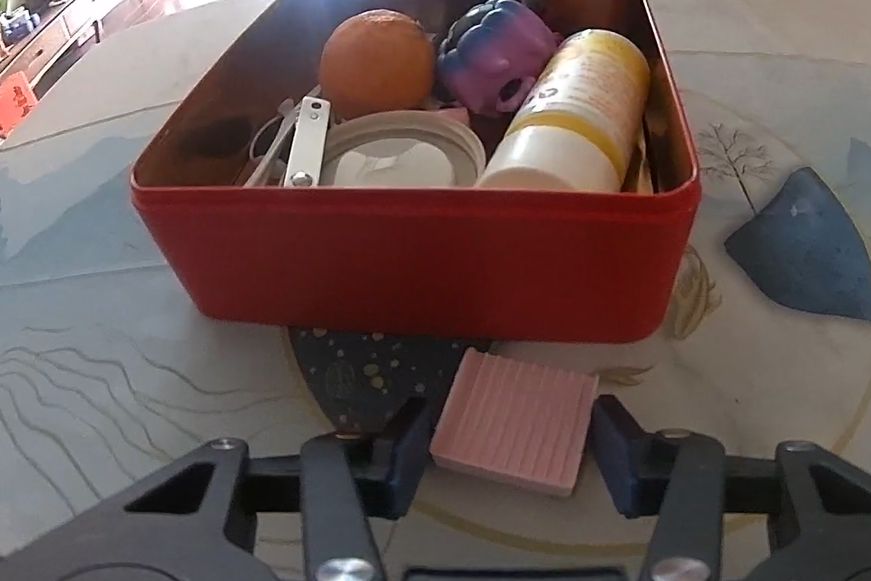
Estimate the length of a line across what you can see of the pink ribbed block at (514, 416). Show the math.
Actual span ≈ 3.5 cm
Endpoints: (500, 481), (527, 361)
Apparent span = √((527 − 500)² + (481 − 361)²) = 123 px
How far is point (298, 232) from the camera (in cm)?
15.5
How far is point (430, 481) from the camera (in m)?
0.149
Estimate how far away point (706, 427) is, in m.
0.167
